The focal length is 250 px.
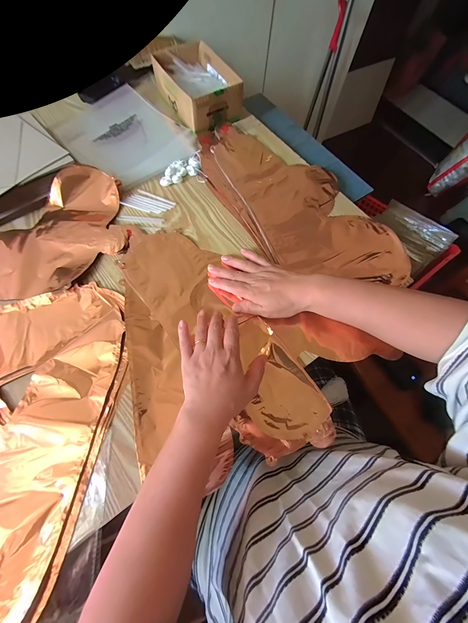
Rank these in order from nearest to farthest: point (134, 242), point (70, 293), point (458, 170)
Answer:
1. point (70, 293)
2. point (134, 242)
3. point (458, 170)

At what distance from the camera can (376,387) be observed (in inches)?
28.03

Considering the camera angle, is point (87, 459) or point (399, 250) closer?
point (87, 459)

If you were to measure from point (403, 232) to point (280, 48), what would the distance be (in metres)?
0.906

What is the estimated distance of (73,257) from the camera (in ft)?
1.354

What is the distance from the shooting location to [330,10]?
0.828 m

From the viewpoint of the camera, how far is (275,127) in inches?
23.07

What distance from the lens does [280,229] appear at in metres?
0.450

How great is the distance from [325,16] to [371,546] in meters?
1.379

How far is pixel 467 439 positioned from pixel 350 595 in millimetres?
172

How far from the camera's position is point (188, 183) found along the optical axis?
19.44 inches

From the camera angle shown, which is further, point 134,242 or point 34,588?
point 134,242

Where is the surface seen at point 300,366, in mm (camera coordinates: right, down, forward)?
(97, 80, 357)

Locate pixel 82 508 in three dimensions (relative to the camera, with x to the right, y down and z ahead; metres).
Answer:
(-0.177, 0.230, 0.288)

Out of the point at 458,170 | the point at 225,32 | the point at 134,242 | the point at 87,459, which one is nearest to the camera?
the point at 87,459

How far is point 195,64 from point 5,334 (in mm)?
699

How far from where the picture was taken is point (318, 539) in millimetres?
218

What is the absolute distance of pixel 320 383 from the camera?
545mm

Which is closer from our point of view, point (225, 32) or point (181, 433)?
point (181, 433)

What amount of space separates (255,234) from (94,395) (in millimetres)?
358

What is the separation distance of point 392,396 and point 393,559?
24.25 inches

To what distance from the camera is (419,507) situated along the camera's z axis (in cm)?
19.0

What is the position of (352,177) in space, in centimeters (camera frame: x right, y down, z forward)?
(25.6, -29.0, 53.3)
